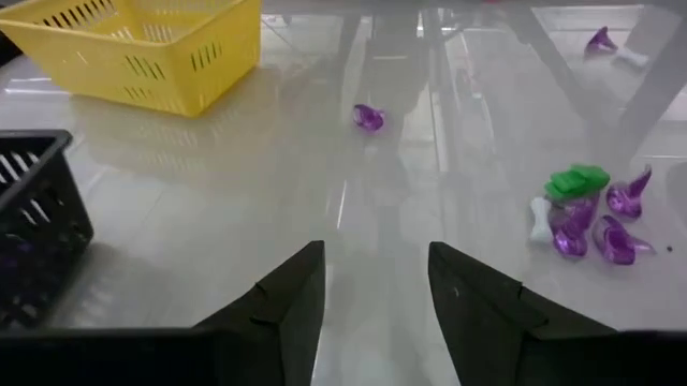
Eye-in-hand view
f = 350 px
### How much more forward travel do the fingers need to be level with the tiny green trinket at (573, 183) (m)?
0.059 m.

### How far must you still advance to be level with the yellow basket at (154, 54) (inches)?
4.5 in.

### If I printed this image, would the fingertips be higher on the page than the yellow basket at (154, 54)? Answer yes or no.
No.

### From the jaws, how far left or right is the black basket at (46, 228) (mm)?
126 mm to the left.

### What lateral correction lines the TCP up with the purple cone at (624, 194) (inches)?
5.0 in to the right.

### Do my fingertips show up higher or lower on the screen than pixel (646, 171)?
Lower.

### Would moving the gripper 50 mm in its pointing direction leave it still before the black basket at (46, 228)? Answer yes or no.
No.

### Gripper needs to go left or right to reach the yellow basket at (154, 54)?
Left.

